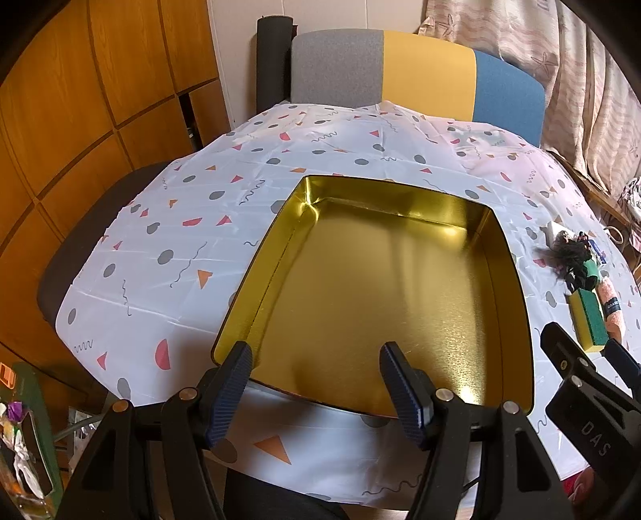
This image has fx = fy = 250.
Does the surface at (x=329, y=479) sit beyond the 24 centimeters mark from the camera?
no
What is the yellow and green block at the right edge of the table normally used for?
It looks like a sponge, which is normally used for scrubbing and cleaning dishes or surfaces.
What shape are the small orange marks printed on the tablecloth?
Triangles
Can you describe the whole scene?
A shiny gold tray sits empty on a table covered with a white cloth patterned with small colourful shapes. A few small items, including a yellow and green sponge, lie along the table's right side, and black gripper arms reach in from the bottom. Behind the table are a grey, yellow and blue padded backrest, a light patterned curtain and orange-brown wooden panels.
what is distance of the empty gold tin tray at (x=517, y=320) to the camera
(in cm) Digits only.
19.0
